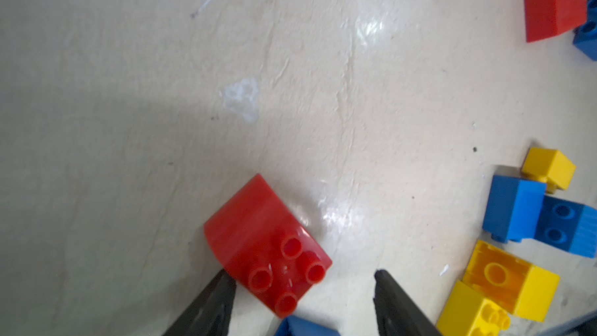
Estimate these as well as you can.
> To push the blue brick located at (514, 201) off the nearer of the photo's left and right edges, which side of it do I poke, right or left?
left
> Where should a robot be, right or left of the yellow brick located at (521, 286), to pull it away from the side edge of the picture it's nearest?
left
> If I nudge the yellow brick located at (521, 286) horizontally to increase its separation from the gripper, does it move right or left?
right
